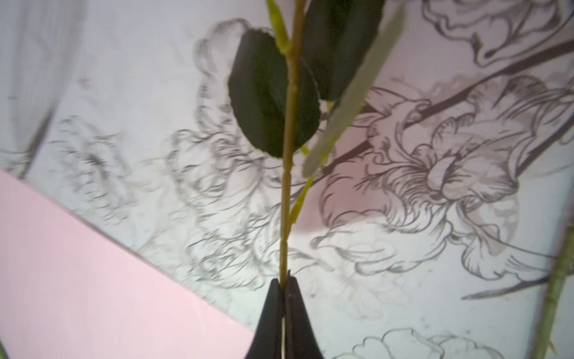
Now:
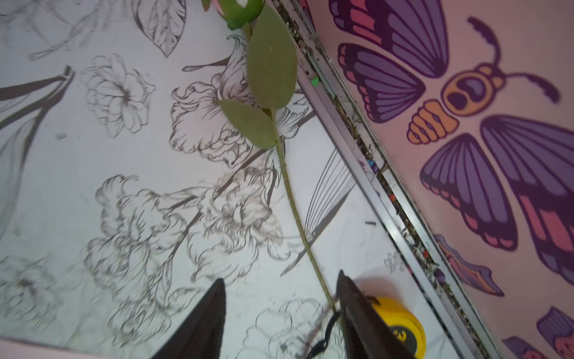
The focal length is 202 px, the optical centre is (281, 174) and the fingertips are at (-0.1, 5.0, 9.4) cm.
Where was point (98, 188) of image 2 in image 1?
[201, 37]
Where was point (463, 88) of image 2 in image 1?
out of view
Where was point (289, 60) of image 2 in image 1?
out of view
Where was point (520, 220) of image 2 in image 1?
out of view
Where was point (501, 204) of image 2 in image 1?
out of view
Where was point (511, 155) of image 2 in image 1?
out of view
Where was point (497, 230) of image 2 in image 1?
out of view
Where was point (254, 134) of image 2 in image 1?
out of view
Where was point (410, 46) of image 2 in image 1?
out of view
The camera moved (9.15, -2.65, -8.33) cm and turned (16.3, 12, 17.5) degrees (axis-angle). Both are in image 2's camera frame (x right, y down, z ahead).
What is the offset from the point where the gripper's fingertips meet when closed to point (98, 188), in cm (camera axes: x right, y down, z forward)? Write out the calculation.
Same point in image 1: (201, 37)
Lens distortion: small, but non-square pixels can throw off triangulation
Estimated depth: about 17.6 cm
Right of the camera = (x - centre x) * depth / focal length = (98 - 281) * 17.6 / 202 = -15.9 cm
Down from the camera = (y - centre y) * depth / focal length = (188 - 174) * 17.6 / 202 = 1.2 cm
Offset = (right, down, depth) - fingertips = (-15.9, 1.2, 17.6) - (-0.1, 5.0, 9.4) = (-15.8, -3.8, 8.2) cm
Would the fingertips close on that exact spot? no
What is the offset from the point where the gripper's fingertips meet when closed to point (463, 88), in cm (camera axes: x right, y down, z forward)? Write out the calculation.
Same point in image 1: out of view, so can't triangulate
Estimated depth: about 12.3 cm
Right of the camera: about 11.1 cm
Down from the camera: about -5.0 cm
Offset = (right, down, depth) - fingertips = (11.1, -5.0, 12.3) - (-0.1, 5.0, 9.4) = (11.2, -10.0, 2.9) cm
Would the fingertips close on that exact spot? no
